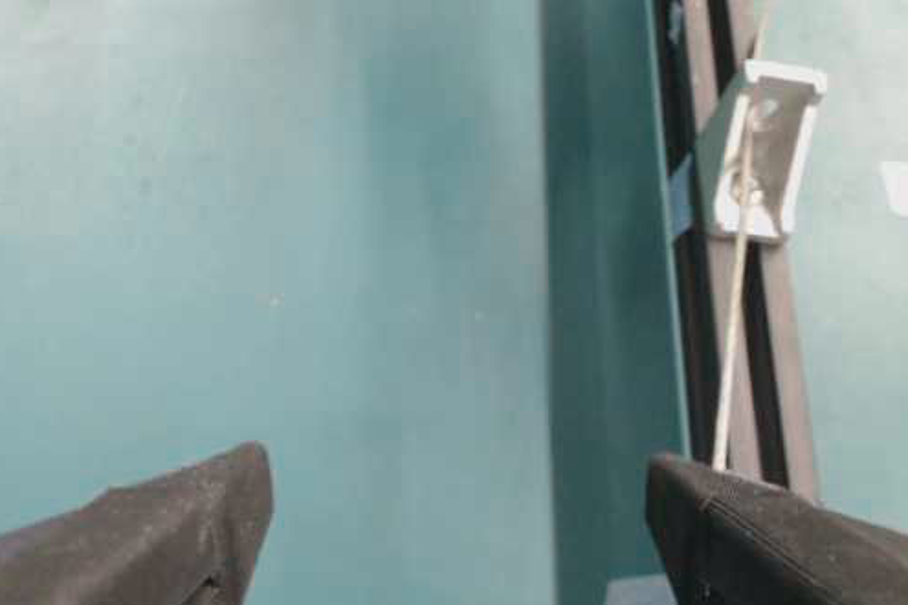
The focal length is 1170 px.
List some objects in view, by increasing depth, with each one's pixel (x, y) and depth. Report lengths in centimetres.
beige string: [719, 453]; 24.2 cm
white metal bracket: [782, 101]; 25.7 cm

